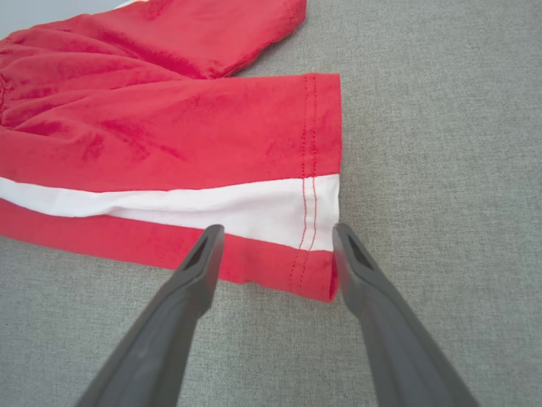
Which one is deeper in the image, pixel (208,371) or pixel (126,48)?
pixel (126,48)
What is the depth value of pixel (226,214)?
14.8 cm
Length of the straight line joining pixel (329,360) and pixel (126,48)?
28.1 cm
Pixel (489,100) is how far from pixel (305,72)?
11.7 cm
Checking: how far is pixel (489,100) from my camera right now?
15.3 cm
